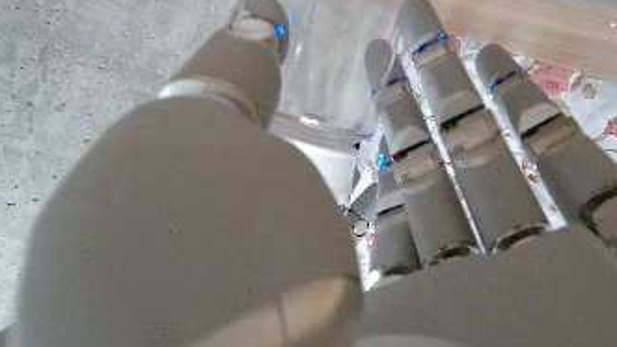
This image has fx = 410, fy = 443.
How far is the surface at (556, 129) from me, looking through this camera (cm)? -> About 10 cm.
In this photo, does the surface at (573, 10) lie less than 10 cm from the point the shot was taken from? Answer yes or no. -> No
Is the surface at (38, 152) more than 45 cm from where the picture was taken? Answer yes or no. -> Yes
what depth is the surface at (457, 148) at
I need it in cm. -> That's 11 cm.
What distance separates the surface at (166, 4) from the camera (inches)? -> Roughly 28 in from the viewpoint.
